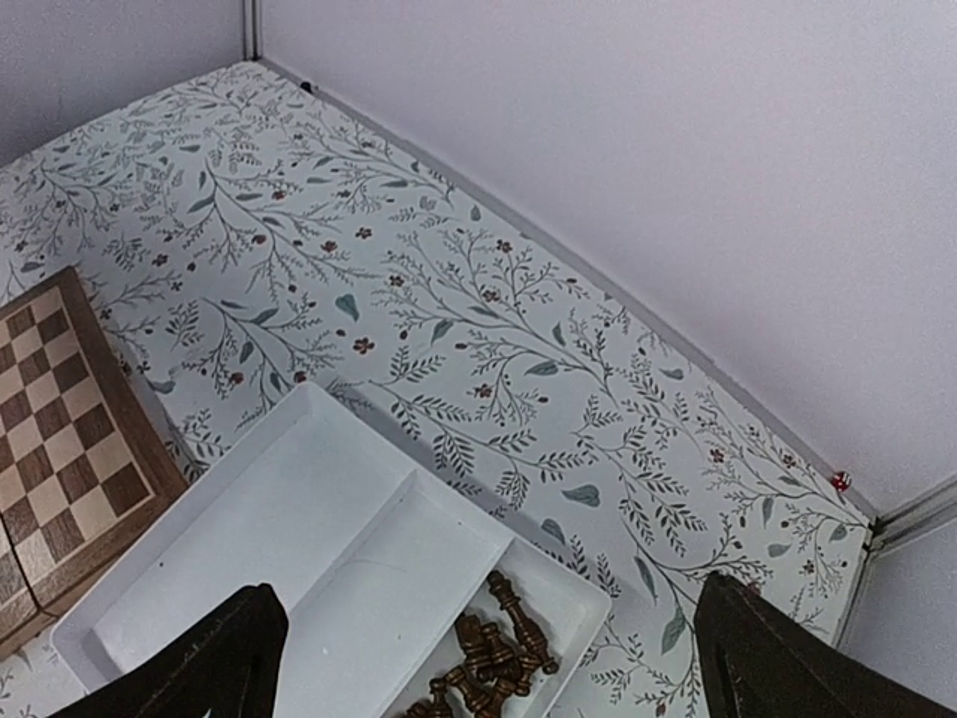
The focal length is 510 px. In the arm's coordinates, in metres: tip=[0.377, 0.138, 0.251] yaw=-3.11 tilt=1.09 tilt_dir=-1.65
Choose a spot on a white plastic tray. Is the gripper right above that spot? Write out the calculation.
White plastic tray: pixel (374, 554)
Going straight down, the gripper lands at: (413, 660)
Gap right in the image: about -0.028 m
Gap up in the image: about 0.071 m
Image right, in the arm's axes = (cos(yaw), sin(yaw)) = (cos(-3.11), sin(-3.11)) = (-1.000, -0.032)
Image up, in the arm's axes = (-sin(yaw), cos(yaw)) = (0.032, -1.000)
Move = gap right * image right + gap up * image up = -0.028 * (-1.000, -0.032) + 0.071 * (0.032, -1.000) = (0.030, -0.070) m
New position = tip + move = (0.377, 0.138) + (0.030, -0.070) = (0.407, 0.068) m
Distance to move = sqrt(0.030^2 + (-0.070)^2) = 0.076 m
Lined up (within 0.02 m)? 0.076 >= 0.02, so no
